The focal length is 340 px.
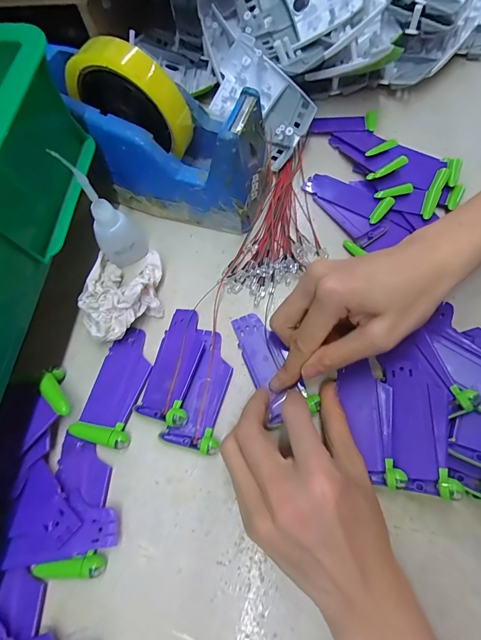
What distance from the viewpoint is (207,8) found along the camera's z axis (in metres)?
0.336

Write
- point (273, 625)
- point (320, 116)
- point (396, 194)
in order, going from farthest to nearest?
point (320, 116) → point (396, 194) → point (273, 625)

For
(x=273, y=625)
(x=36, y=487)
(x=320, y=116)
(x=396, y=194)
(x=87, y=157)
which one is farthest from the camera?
(x=320, y=116)

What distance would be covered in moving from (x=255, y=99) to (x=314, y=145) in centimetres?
12.3

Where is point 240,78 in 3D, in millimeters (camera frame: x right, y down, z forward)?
(0, -238, 335)

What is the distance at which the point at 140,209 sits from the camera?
0.326 meters

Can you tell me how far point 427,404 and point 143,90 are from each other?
294 millimetres

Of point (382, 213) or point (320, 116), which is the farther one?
point (320, 116)

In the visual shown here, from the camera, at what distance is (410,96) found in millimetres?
363

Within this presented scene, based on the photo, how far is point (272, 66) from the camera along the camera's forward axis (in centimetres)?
32.1

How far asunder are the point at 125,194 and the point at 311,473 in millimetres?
276

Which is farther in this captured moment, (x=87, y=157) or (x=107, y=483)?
(x=87, y=157)

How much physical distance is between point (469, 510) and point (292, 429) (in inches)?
5.40

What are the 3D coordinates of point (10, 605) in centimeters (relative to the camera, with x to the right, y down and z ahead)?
(-14.0, 17.5, 20.8)

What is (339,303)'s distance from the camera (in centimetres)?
20.9

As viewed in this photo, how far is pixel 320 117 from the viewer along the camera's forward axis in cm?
35.6

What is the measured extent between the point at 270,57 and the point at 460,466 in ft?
1.242

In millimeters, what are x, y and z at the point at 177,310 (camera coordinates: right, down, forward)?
(-53, -8, 285)

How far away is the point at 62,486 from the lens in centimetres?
23.3

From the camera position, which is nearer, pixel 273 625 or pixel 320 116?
pixel 273 625

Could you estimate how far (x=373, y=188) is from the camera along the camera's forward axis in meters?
0.310

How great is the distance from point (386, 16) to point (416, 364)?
348 mm

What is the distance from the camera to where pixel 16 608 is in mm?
209
